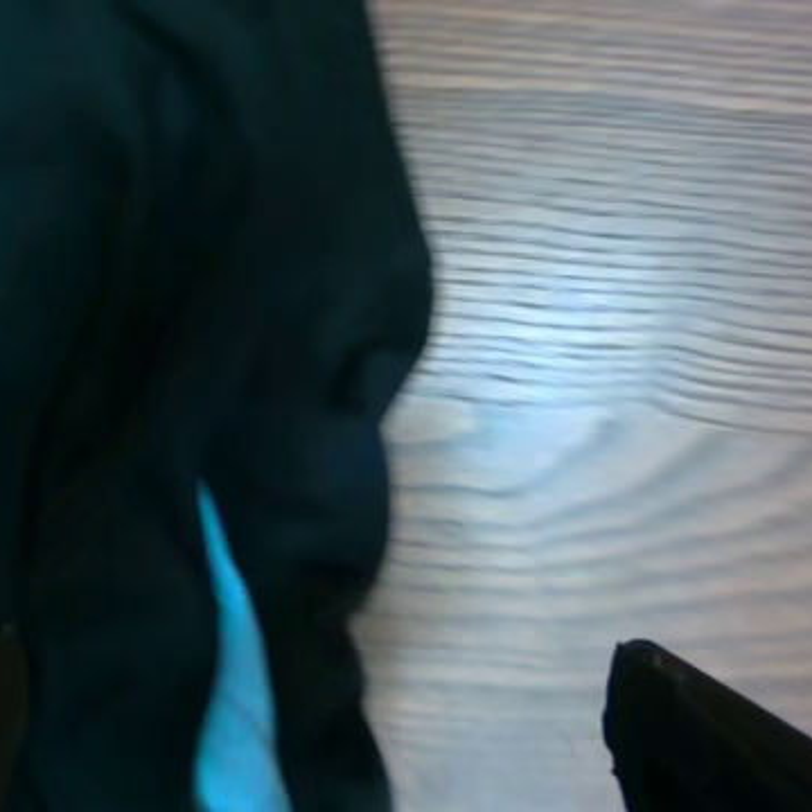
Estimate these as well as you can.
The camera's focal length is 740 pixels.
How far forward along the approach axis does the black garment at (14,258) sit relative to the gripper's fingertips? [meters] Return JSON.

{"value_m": 0.114}

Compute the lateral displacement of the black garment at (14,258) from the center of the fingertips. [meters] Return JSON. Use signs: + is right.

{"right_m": -0.078}

